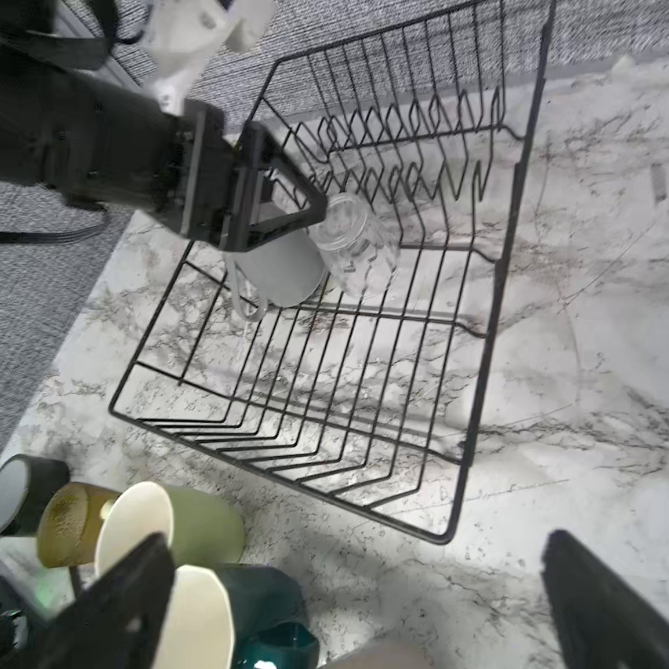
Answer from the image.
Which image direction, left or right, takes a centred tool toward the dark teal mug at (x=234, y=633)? Left.
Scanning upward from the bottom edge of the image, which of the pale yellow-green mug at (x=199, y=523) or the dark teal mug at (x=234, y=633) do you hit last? The pale yellow-green mug.
